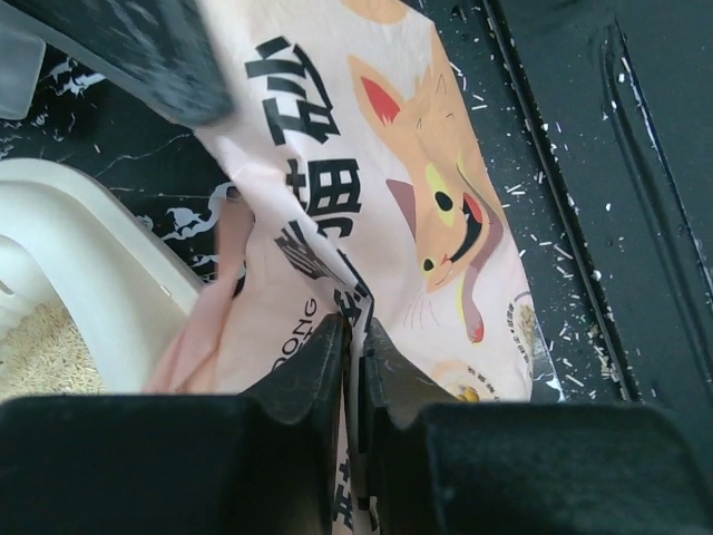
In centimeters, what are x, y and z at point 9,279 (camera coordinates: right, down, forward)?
(-18.0, 0.4, 22.1)

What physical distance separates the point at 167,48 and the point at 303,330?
8.9 cm

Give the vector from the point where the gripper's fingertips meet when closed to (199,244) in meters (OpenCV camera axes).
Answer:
(-0.108, -0.038, 0.152)

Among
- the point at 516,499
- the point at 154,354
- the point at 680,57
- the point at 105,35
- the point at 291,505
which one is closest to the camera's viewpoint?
the point at 516,499

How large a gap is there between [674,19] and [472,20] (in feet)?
0.39

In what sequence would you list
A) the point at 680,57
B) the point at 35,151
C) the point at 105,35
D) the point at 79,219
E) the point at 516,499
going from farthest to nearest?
the point at 35,151, the point at 680,57, the point at 79,219, the point at 105,35, the point at 516,499

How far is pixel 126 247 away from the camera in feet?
0.71

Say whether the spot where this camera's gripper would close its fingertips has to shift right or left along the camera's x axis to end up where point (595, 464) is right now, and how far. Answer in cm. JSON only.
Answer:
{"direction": "right", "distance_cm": 1.9}

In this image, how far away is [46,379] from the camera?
0.31 metres

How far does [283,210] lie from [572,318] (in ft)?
0.83

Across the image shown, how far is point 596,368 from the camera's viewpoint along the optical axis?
29.4 centimetres

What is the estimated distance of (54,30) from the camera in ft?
0.31

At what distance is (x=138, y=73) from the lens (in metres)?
0.09

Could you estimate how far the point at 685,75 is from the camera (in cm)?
26.1

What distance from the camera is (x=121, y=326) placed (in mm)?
185

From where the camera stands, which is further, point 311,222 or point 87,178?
point 87,178

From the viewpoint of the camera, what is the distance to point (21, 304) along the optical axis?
0.755 feet

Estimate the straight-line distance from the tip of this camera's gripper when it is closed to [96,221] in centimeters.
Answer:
15.0

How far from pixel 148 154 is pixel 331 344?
253mm

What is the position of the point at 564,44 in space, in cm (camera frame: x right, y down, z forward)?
(12.9, -14.2, 26.9)

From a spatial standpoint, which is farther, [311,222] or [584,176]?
[584,176]

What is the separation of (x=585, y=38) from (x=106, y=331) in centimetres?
31.2

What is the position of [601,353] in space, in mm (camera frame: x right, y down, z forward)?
(166, 56, 294)

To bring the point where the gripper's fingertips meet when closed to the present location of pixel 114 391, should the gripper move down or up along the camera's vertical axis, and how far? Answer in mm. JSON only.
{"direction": "down", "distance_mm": 29}

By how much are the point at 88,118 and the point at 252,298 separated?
9.49 inches

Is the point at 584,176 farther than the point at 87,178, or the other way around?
the point at 584,176

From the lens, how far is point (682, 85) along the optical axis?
26.2 cm
